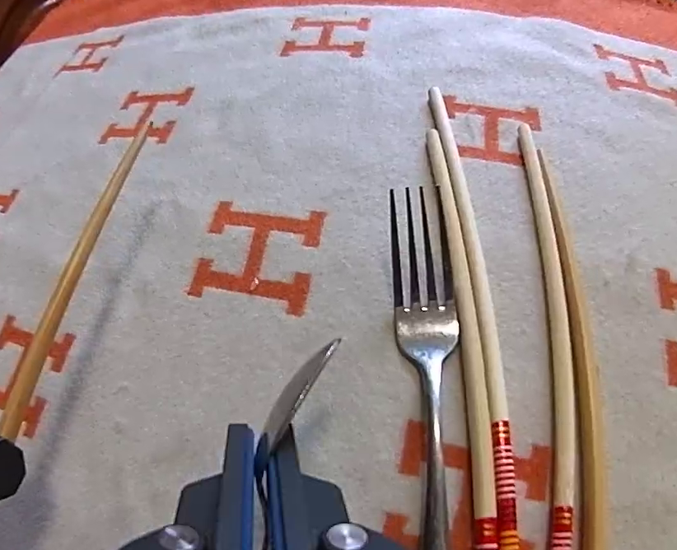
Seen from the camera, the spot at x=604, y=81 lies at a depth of 21.8 cm.
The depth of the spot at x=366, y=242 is 18.3 cm.
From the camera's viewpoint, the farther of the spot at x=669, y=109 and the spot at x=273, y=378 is the spot at x=669, y=109.
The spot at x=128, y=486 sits 14.3 cm from the camera.
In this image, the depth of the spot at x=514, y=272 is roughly 16.9 cm.
